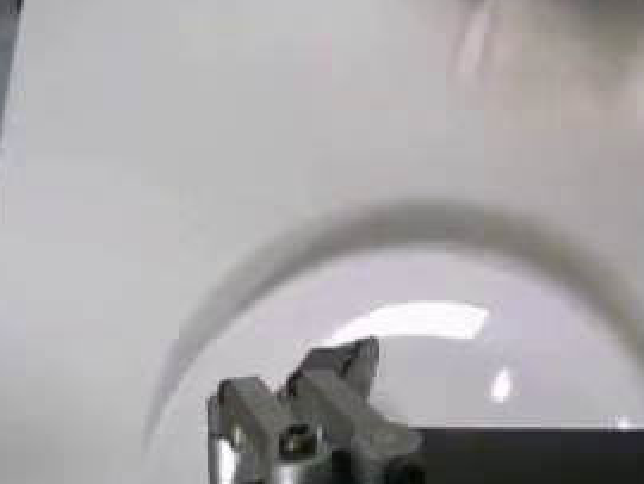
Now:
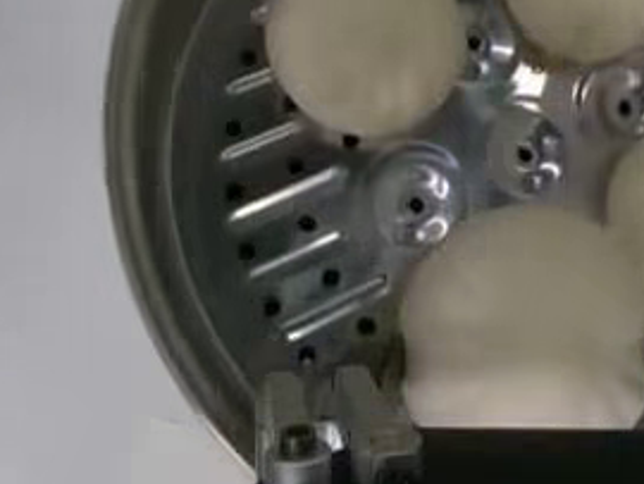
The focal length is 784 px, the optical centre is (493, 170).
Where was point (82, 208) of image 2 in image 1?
out of view
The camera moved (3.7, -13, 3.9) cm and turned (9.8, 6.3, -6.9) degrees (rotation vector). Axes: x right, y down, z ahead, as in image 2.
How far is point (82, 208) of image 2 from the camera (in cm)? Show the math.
In image 1: out of view, so can't triangulate
Estimated depth ≈ 41.8 cm
